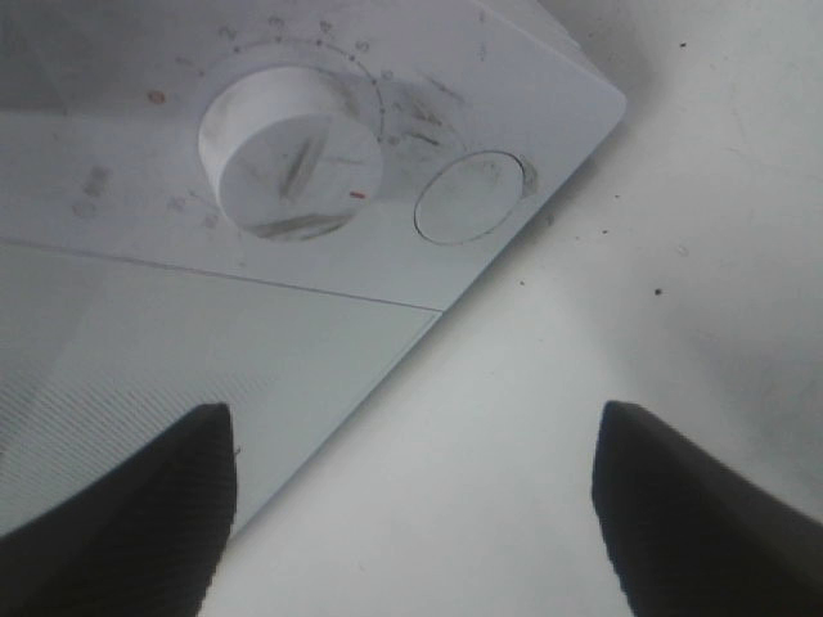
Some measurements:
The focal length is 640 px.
Work out how far the round button @ x=472, y=196 is from the camera's viewpoint.
17.6 cm
Is the target, the round button @ x=472, y=196, left or right of where the fingers are?
right
in gripper frame, up/down to the round button @ x=472, y=196?
up by 3.1 cm
